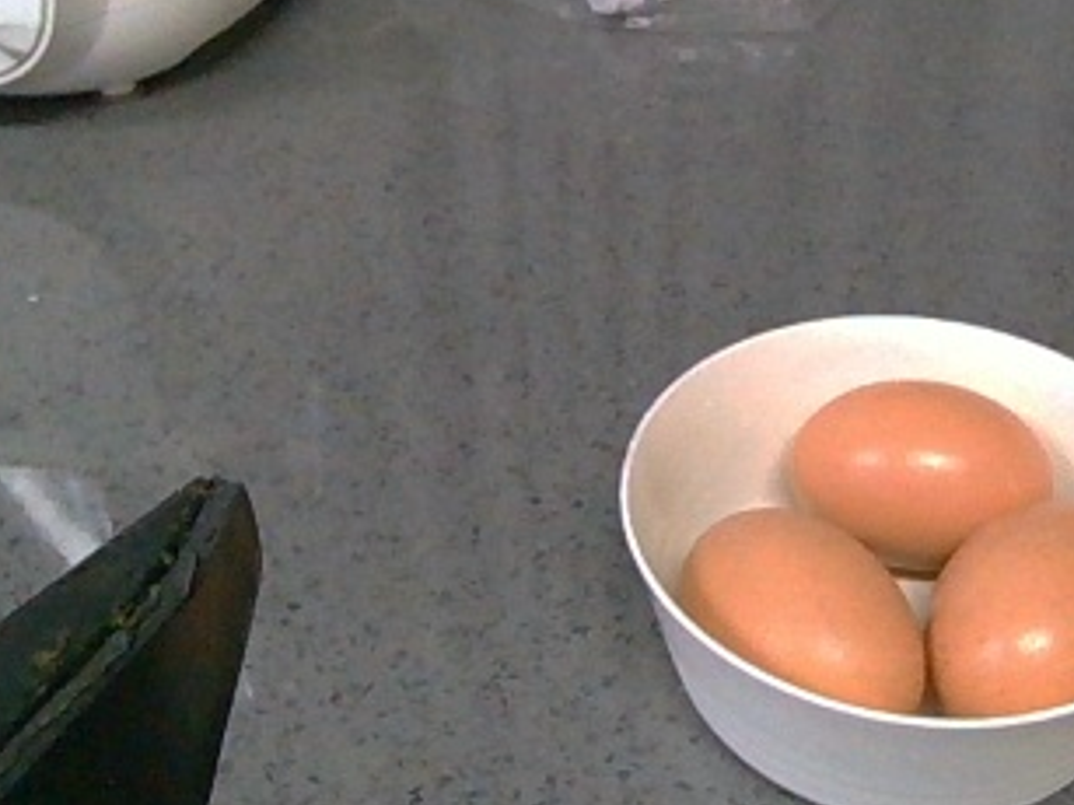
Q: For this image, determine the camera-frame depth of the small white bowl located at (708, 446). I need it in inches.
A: 12 in
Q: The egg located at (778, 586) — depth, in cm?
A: 26 cm
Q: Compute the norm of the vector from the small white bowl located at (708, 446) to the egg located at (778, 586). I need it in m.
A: 0.05 m
